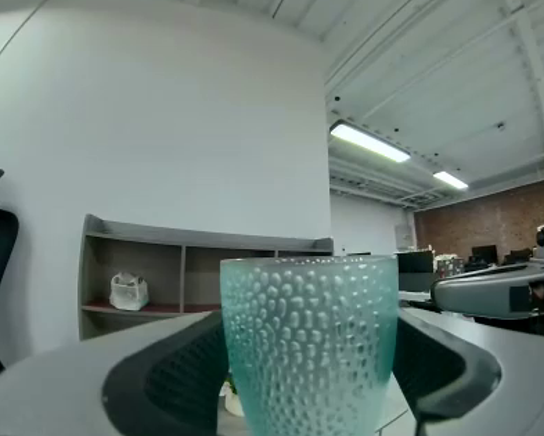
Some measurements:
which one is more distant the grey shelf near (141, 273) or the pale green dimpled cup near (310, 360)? the grey shelf
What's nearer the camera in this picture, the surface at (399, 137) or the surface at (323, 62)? the surface at (323, 62)
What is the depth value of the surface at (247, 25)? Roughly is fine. 1052 millimetres
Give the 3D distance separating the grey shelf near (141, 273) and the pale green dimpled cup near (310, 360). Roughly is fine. 757 millimetres
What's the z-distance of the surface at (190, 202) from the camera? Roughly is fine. 787 millimetres
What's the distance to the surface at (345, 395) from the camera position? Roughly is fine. 81 millimetres
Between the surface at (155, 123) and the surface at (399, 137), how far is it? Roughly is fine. 2909 millimetres
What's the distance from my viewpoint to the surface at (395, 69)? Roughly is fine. 1455 millimetres
